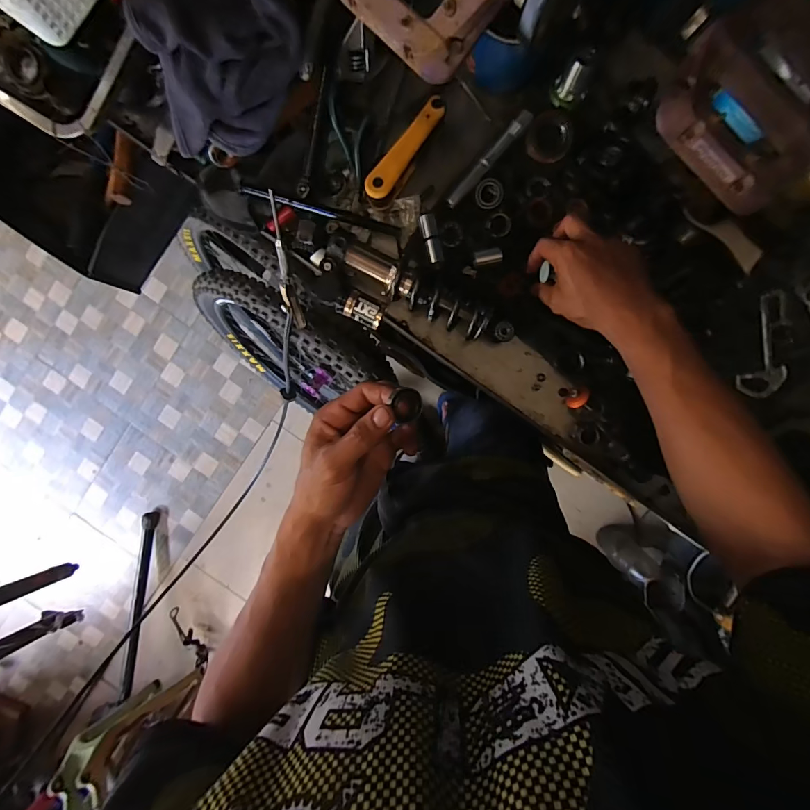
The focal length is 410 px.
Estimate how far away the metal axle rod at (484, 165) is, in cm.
47.6
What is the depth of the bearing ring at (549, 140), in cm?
47.9
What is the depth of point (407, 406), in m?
0.308
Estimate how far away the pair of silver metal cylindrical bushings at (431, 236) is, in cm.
48.5
